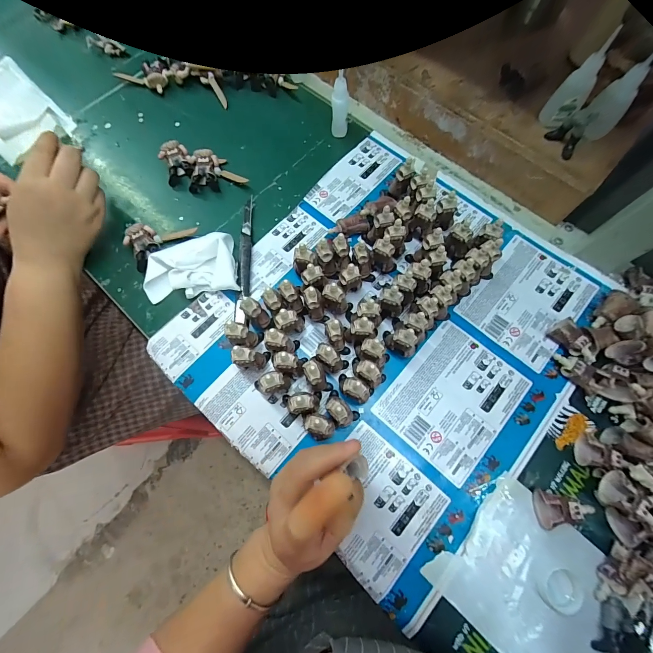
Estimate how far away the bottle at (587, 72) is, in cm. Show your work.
Opposite edges: (621, 26), (538, 121)
Physical span ≈ 13.2 cm
Span in the image = √((621 - 538)² + (121 - 26)²) = 126 px
Focal length ≈ 310 px
Depth = focal length · physical span / span in the image = 310 · 13.2 / 126 = 32.5 cm
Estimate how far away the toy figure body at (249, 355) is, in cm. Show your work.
Opposite edges: (230, 354), (267, 362)
Physical span ≈ 3.7 cm
Span in the image = √((267 - 230)² + (362 - 354)²) = 38 px
Depth = focal length · physical span / span in the image = 310 · 3.7 / 38 = 30.2 cm
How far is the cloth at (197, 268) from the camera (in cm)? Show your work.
Opposite edges: (143, 281), (236, 265)
Physical span ≈ 10.8 cm
Span in the image = √((236 - 143)² + (281 - 265)²) = 94 px
Depth = focal length · physical span / span in the image = 310 · 10.8 / 94 = 35.6 cm
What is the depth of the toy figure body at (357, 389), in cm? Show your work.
Opposite edges: (338, 378), (370, 396)
Physical span ≈ 3.5 cm
Span in the image = √((370 - 338)² + (396 - 378)²) = 37 px
Depth = focal length · physical span / span in the image = 310 · 3.5 / 37 = 29.3 cm
